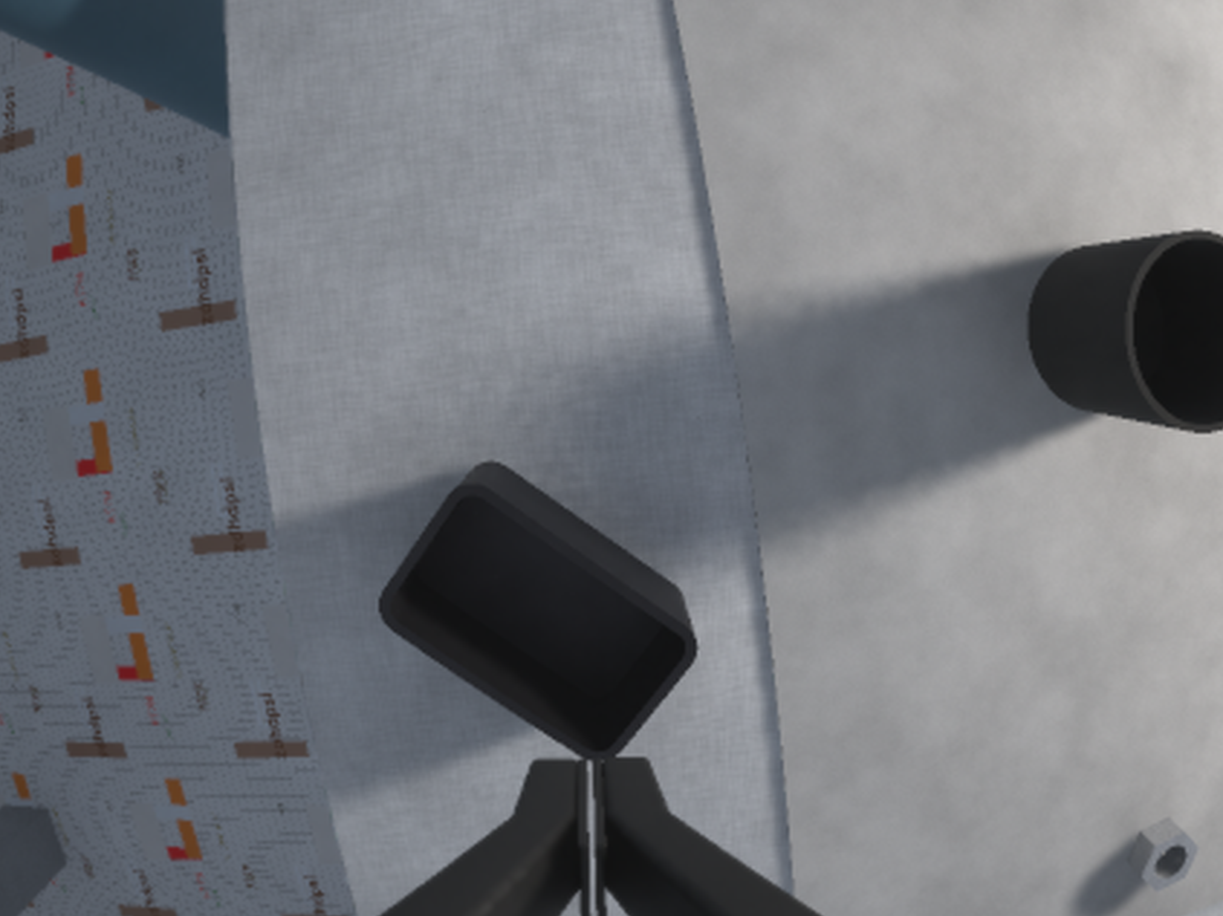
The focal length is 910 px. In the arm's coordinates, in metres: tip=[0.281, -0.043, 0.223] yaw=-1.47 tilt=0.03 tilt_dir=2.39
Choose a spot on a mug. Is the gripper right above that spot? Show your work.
Mug: at (1178, 330)
Spot straight below the gripper: (596, 565)
Offset right in the picture ≈ 0.252 m
Offset up in the picture ≈ 0.084 m
Picture right, in the arm's axes = (cos(yaw), sin(yaw)) = (cos(-1.47), sin(-1.47)) = (0.101, -0.995)
Picture up, in the arm's axes = (-sin(yaw), cos(yaw)) = (0.995, 0.101)
Move = offset right × picture right + offset up × picture up = 0.252 × (0.101, -0.995) + 0.084 × (0.995, 0.101) = (0.109, -0.242) m
New position = tip + move = (0.281, -0.043) + (0.109, -0.242) = (0.390, -0.285) m
Distance to move = √(0.109² + (-0.242)²) = 0.265 m
Lined up (within 0.02 m)? 0.265 ≥ 0.02, so no
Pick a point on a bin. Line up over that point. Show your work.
Bin: at (542, 614)
Spot straight below the gripper: (596, 565)
Offset right in the picture ≈ -0.024 m
Offset up in the picture ≈ -0.034 m
Picture right, in the arm's axes = (cos(yaw), sin(yaw)) = (cos(-1.47), sin(-1.47)) = (0.101, -0.995)
Picture up, in the arm's axes = (-sin(yaw), cos(yaw)) = (0.995, 0.101)
Move = offset right × picture right + offset up × picture up = -0.024 × (0.101, -0.995) + (-0.034) × (0.995, 0.101) = (-0.036, 0.020) m
New position = tip + move = (0.281, -0.043) + (-0.036, 0.020) = (0.245, -0.023) m
Distance to move = √((-0.036)² + 0.020²) = 0.041 m
Lined up before the move (within 0.02 m)? 0.041 ≥ 0.02, so no
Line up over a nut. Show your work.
Nut: at (1172, 862)
Spot straight below the gripper: (596, 565)
Offset right in the picture ≈ 0.299 m
Offset up in the picture ≈ -0.186 m
Picture right, in the arm's axes = (cos(yaw), sin(yaw)) = (cos(-1.47), sin(-1.47)) = (0.101, -0.995)
Picture up, in the arm's axes = (-sin(yaw), cos(yaw)) = (0.995, 0.101)
Move = offset right × picture right + offset up × picture up = 0.299 × (0.101, -0.995) + (-0.186) × (0.995, 0.101) = (-0.155, -0.316) m
New position = tip + move = (0.281, -0.043) + (-0.155, -0.316) = (0.126, -0.359) m
Distance to move = √((-0.155)² + (-0.316)²) = 0.352 m
Lined up before the move (within 0.02 m)? 0.352 ≥ 0.02, so no
